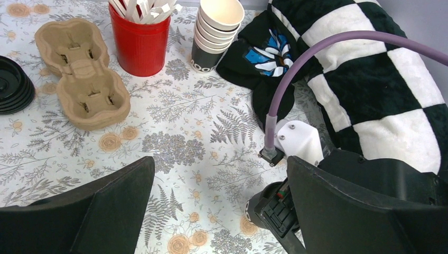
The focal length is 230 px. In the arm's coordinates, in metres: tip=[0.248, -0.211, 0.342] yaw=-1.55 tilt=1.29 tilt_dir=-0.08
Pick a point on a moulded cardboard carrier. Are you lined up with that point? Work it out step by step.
Moulded cardboard carrier: at (91, 90)
Spot straight below the gripper: (167, 203)
Error right in the picture ≈ -0.168 m
Error up in the picture ≈ 0.196 m
Picture right, in the arm's axes = (cos(yaw), sin(yaw)) = (cos(-1.55), sin(-1.55)) = (0.021, -1.000)
Picture up, in the arm's axes = (-sin(yaw), cos(yaw)) = (1.000, 0.021)
Move = error right * picture right + error up * picture up = -0.168 * (0.021, -1.000) + 0.196 * (1.000, 0.021) = (0.192, 0.172) m
New position = tip + move = (0.248, -0.211) + (0.192, 0.172) = (0.440, -0.039) m
Distance to move = sqrt(0.192^2 + 0.172^2) = 0.258 m
Lined up (within 0.02 m)? 0.258 >= 0.02, so no
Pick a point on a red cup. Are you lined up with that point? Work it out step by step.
Red cup: at (140, 39)
Spot straight below the gripper: (167, 203)
Error right in the picture ≈ -0.089 m
Error up in the picture ≈ 0.273 m
Picture right, in the arm's axes = (cos(yaw), sin(yaw)) = (cos(-1.55), sin(-1.55)) = (0.021, -1.000)
Picture up, in the arm's axes = (-sin(yaw), cos(yaw)) = (1.000, 0.021)
Move = error right * picture right + error up * picture up = -0.089 * (0.021, -1.000) + 0.273 * (1.000, 0.021) = (0.271, 0.095) m
New position = tip + move = (0.248, -0.211) + (0.271, 0.095) = (0.519, -0.116) m
Distance to move = sqrt(0.271^2 + 0.095^2) = 0.287 m
Lined up (within 0.02 m)? 0.287 >= 0.02, so no
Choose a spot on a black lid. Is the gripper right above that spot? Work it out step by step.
Black lid: at (17, 92)
Spot straight below the gripper: (167, 203)
Error right in the picture ≈ -0.267 m
Error up in the picture ≈ 0.162 m
Picture right, in the arm's axes = (cos(yaw), sin(yaw)) = (cos(-1.55), sin(-1.55)) = (0.021, -1.000)
Picture up, in the arm's axes = (-sin(yaw), cos(yaw)) = (1.000, 0.021)
Move = error right * picture right + error up * picture up = -0.267 * (0.021, -1.000) + 0.162 * (1.000, 0.021) = (0.156, 0.270) m
New position = tip + move = (0.248, -0.211) + (0.156, 0.270) = (0.404, 0.059) m
Distance to move = sqrt(0.156^2 + 0.270^2) = 0.312 m
Lined up (within 0.02 m)? 0.312 >= 0.02, so no
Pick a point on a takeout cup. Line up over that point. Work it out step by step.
Takeout cup: at (221, 11)
Spot straight below the gripper: (167, 203)
Error right in the picture ≈ 0.048 m
Error up in the picture ≈ 0.333 m
Picture right, in the arm's axes = (cos(yaw), sin(yaw)) = (cos(-1.55), sin(-1.55)) = (0.021, -1.000)
Picture up, in the arm's axes = (-sin(yaw), cos(yaw)) = (1.000, 0.021)
Move = error right * picture right + error up * picture up = 0.048 * (0.021, -1.000) + 0.333 * (1.000, 0.021) = (0.334, -0.041) m
New position = tip + move = (0.248, -0.211) + (0.334, -0.041) = (0.582, -0.252) m
Distance to move = sqrt(0.334^2 + (-0.041)^2) = 0.337 m
Lined up before moving (within 0.02 m)? 0.337 >= 0.02, so no
